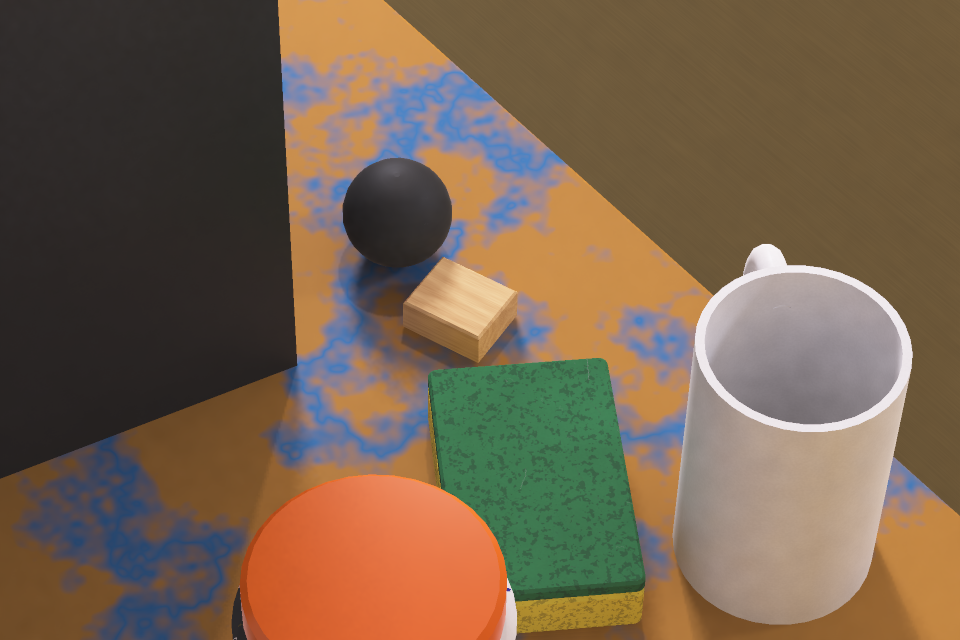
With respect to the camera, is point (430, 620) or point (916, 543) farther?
point (916, 543)

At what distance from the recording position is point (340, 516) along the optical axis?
0.78 m

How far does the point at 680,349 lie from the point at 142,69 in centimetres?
24.5

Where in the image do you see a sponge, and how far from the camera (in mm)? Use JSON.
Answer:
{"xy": [544, 485], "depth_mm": 941}

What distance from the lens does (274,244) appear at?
95.2 centimetres

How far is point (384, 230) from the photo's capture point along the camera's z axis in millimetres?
1008

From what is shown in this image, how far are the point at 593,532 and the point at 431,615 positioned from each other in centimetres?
17.6

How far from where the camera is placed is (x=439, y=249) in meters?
1.04

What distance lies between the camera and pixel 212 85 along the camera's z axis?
88.3cm

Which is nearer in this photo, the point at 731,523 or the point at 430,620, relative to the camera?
the point at 430,620

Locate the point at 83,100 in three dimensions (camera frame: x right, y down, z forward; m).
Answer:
(-0.121, -0.067, 0.861)

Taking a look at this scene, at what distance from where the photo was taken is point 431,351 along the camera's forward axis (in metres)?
1.01

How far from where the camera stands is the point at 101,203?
2.944 ft

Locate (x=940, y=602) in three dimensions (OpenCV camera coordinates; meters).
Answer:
(0.153, 0.094, 0.943)

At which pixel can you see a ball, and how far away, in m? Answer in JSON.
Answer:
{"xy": [397, 212], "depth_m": 1.006}

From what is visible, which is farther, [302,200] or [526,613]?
[302,200]

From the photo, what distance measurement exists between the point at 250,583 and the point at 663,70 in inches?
29.61

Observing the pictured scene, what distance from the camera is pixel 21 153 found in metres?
0.86
